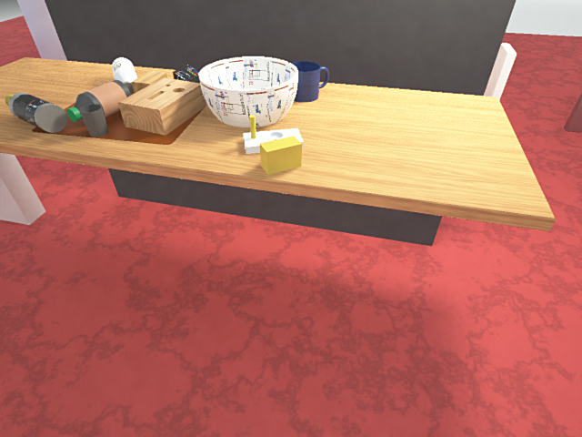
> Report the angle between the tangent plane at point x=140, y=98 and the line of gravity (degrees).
90°
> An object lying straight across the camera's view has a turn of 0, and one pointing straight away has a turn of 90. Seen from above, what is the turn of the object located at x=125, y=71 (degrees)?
66°
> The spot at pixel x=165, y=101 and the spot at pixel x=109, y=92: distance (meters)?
0.159 meters
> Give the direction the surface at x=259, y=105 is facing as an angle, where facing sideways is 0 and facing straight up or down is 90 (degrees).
8°
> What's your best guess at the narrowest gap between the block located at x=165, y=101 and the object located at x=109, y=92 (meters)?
0.047 meters
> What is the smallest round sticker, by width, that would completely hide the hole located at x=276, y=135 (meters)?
0.031 meters
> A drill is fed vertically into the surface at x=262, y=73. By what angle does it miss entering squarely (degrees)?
81°
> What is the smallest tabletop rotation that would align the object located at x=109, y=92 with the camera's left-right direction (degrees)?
62°
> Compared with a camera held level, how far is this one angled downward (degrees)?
40°
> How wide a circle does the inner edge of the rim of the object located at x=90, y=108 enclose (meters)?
0.044 meters
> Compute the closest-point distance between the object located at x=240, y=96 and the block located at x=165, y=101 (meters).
0.010 meters
